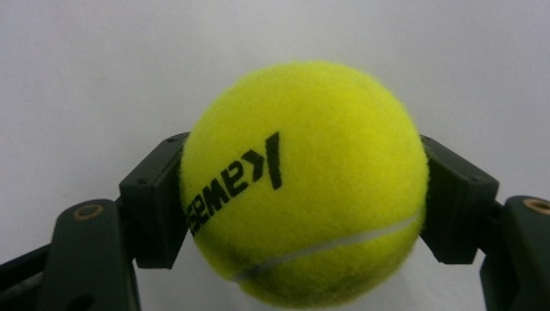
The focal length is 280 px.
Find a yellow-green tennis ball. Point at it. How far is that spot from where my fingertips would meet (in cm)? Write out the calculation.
Where the fingertips would meet: pixel (296, 171), depth: about 11.2 cm
Yellow-green tennis ball: pixel (304, 166), depth: about 6.0 cm
Ahead = object depth - fingertip depth = 6.0 - 11.2 = -5.2 cm
Right of the fingertips: about -0.3 cm
Down from the fingertips: about -0.4 cm
Distance = sqrt(ahead^2 + right^2 + down^2) = sqrt((-5.2)^2 + (-0.3)^2 + (-0.4)^2) = 5.2 cm
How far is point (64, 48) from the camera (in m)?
0.14
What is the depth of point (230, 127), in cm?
6.7
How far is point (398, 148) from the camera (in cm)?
6.5
